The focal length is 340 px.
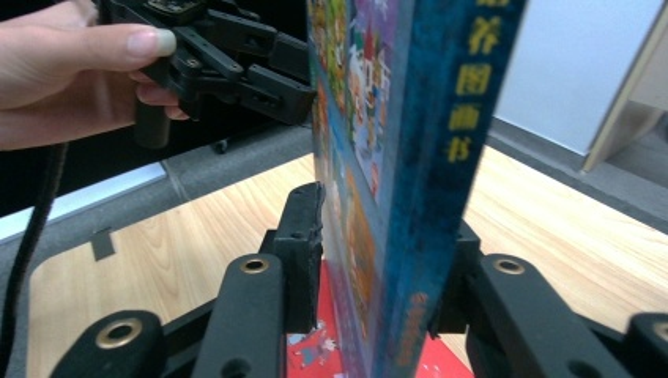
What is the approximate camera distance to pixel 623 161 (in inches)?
56.59

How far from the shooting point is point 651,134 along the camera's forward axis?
1581 millimetres

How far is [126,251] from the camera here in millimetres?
394

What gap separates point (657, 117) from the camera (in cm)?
155.9

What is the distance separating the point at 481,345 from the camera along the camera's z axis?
0.07 m

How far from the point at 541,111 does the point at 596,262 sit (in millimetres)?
1320

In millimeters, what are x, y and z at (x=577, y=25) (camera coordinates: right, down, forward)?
(878, -587, 1211)

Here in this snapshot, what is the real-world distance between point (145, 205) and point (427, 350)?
141.9 cm

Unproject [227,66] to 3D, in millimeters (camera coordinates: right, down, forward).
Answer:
(-55, -64, 178)

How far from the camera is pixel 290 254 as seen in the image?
0.251ft

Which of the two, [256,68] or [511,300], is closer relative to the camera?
[511,300]

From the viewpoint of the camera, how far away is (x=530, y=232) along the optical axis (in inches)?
15.27

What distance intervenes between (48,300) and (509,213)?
519mm

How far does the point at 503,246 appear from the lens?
1.225ft

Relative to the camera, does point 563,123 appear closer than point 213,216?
No

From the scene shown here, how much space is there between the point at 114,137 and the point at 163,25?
133.1 centimetres

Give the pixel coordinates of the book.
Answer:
[410,158]

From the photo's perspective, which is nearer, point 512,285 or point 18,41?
point 512,285
